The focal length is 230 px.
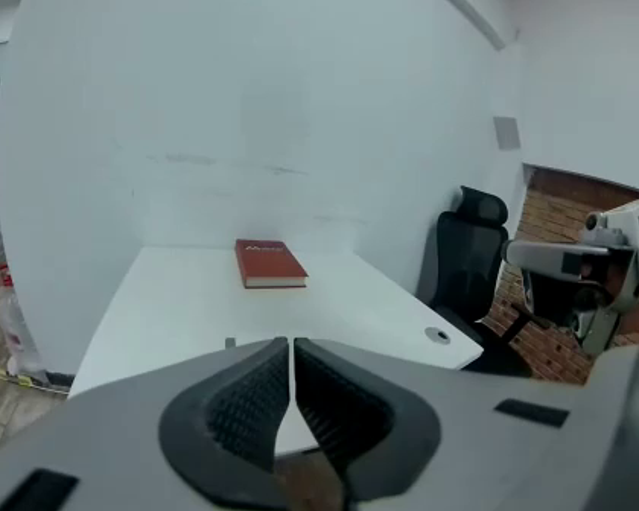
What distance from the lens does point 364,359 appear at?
0.09 meters

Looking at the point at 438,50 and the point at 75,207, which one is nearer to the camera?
the point at 75,207

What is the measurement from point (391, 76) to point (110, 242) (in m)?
1.15

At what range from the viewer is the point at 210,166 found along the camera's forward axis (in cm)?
59.6

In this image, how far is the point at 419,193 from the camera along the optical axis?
100.3 centimetres

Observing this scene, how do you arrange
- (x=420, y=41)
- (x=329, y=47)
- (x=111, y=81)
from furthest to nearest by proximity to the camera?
1. (x=420, y=41)
2. (x=329, y=47)
3. (x=111, y=81)

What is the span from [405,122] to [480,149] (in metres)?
0.63

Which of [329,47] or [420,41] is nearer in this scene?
[329,47]

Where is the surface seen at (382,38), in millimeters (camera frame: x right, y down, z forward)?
(267, -794, 639)

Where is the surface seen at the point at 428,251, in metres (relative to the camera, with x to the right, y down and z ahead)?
(0.579, -0.013, 1.190)

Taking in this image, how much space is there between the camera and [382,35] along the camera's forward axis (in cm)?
63.4

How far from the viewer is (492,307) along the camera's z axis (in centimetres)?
147.9

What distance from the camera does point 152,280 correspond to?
459mm

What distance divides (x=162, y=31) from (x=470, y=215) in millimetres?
1476

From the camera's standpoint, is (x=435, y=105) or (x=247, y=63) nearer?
(x=247, y=63)

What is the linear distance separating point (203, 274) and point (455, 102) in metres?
1.29

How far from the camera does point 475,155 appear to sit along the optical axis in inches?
43.31

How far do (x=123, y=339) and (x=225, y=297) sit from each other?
23.0 centimetres

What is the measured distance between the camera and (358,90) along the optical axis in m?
0.69

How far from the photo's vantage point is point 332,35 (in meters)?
0.57

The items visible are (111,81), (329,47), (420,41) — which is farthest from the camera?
(420,41)

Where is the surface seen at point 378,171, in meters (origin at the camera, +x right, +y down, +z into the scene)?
(0.234, -0.325, 0.856)

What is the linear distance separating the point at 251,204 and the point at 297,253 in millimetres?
246
